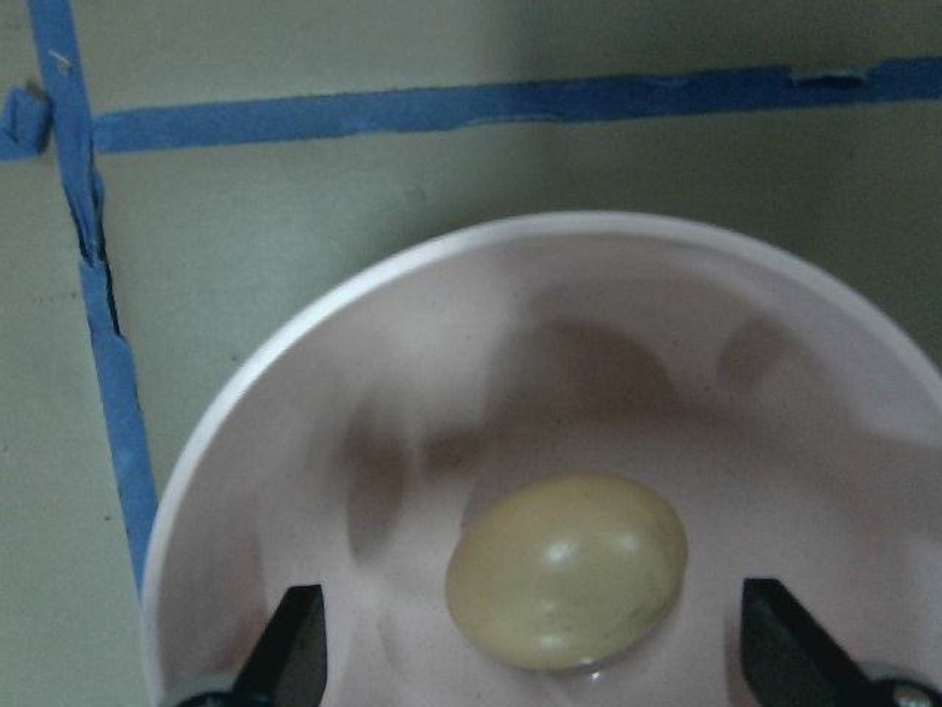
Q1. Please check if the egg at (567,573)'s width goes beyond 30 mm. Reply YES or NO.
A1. YES.

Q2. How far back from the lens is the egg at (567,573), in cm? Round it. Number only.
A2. 15

